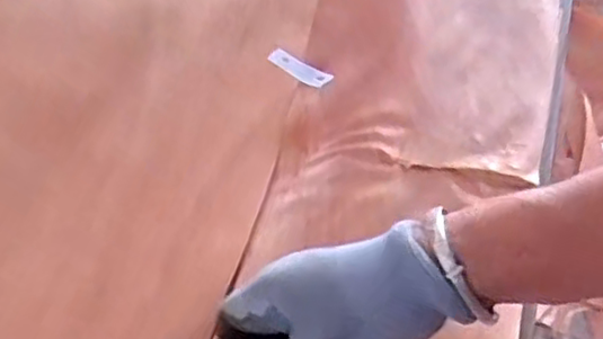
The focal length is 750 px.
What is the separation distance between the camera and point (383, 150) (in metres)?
0.470

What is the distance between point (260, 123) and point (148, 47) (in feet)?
0.331

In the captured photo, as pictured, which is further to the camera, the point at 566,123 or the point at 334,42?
the point at 566,123

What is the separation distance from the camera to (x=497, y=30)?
1.798 feet

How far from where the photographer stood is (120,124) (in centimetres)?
48.1

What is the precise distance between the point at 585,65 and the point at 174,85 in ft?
4.050

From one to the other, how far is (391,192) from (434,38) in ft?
0.446

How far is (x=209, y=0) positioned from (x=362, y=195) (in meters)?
0.202

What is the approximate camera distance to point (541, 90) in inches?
20.43

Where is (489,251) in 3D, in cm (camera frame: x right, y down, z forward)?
(8.1, 3.6, 32.4)

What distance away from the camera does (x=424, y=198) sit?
0.460 metres

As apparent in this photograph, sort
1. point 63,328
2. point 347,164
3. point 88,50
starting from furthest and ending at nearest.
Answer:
1. point 88,50
2. point 347,164
3. point 63,328

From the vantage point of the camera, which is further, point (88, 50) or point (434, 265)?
point (88, 50)

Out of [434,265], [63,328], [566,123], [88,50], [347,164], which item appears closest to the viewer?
[434,265]

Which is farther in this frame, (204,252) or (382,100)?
(382,100)

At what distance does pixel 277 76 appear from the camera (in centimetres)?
51.9

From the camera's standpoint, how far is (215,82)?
1.666ft

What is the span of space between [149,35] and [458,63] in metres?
0.219

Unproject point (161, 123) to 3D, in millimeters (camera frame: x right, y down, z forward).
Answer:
(-90, -30, 485)

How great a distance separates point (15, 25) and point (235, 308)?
0.923 ft

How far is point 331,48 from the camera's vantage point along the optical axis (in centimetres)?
52.2

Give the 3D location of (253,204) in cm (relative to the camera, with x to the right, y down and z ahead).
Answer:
(-2.9, 2.1, 45.8)

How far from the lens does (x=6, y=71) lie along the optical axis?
498mm
